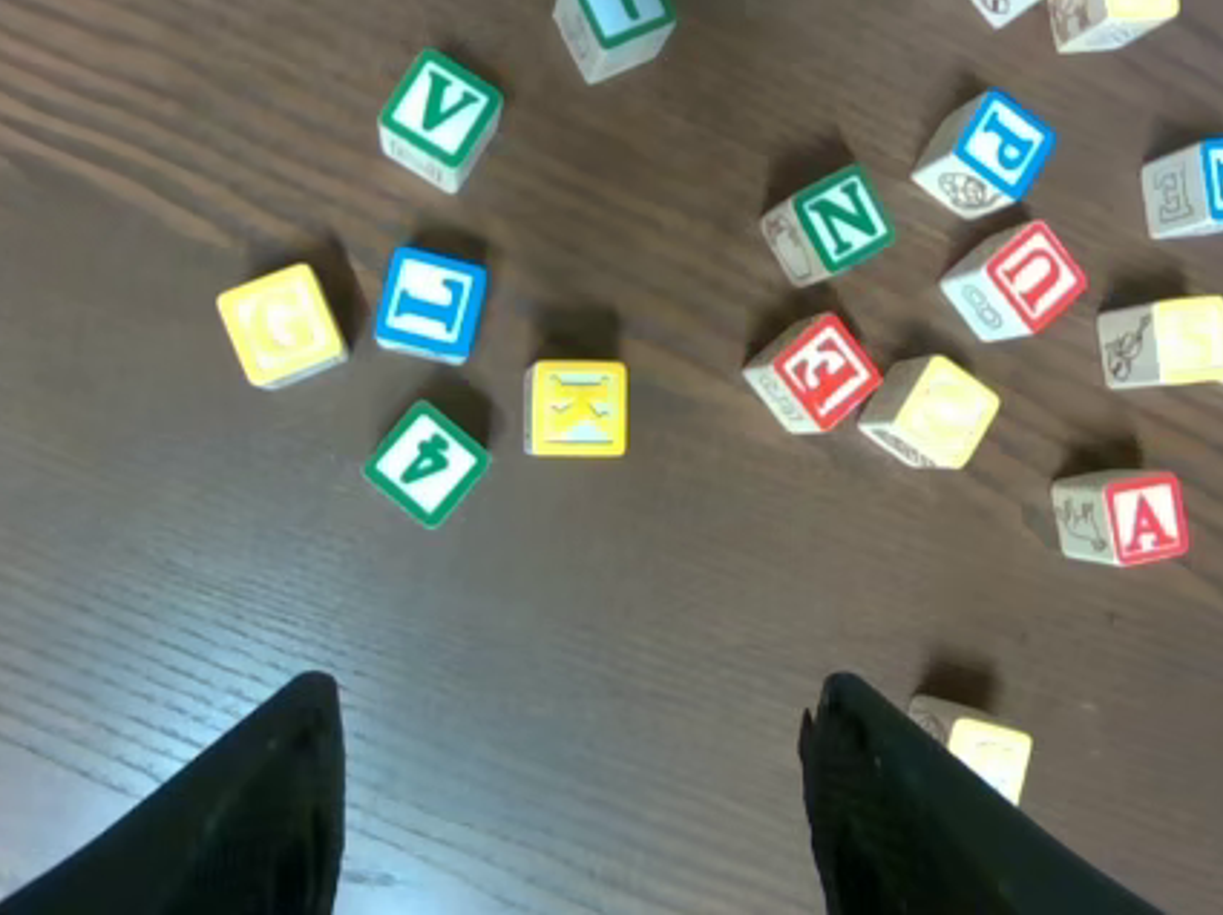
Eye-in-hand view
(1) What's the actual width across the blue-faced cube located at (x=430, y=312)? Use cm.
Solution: Around 3.1 centimeters, I'd say.
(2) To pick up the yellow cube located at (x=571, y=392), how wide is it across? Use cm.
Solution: Somewhere near 3.1 centimeters.
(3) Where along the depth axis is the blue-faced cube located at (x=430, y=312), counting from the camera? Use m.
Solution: About 0.294 meters from the camera.
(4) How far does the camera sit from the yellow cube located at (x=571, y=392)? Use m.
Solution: I'd estimate 0.300 meters.
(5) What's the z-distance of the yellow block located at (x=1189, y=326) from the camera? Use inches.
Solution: About 13.1 inches from the camera.
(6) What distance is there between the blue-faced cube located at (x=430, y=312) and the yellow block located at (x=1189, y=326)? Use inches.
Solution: I get 10.6 inches.
